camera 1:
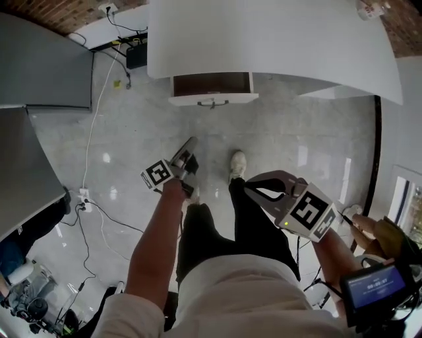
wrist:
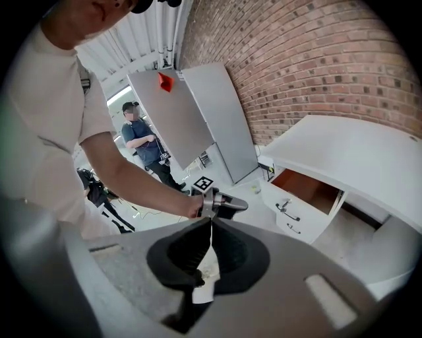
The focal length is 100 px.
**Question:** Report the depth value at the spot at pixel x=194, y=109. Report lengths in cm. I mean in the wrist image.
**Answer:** Approx. 88.0 cm

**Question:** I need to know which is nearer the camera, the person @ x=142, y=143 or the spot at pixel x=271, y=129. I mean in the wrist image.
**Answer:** The spot at pixel x=271, y=129

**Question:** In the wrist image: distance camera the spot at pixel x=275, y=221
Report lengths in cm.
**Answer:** Approx. 75.9 cm

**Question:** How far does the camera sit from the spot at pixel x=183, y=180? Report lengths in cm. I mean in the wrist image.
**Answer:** Approx. 228.6 cm

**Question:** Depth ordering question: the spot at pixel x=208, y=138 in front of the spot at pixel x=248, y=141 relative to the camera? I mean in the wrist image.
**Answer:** Yep

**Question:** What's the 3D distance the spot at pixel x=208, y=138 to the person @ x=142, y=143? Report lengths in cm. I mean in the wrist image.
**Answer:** Approx. 87.4 cm

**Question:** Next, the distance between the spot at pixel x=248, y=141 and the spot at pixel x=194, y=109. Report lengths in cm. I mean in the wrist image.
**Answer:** Approx. 79.9 cm

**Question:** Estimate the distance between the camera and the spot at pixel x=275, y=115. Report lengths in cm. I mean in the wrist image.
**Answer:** Approx. 81.0 cm

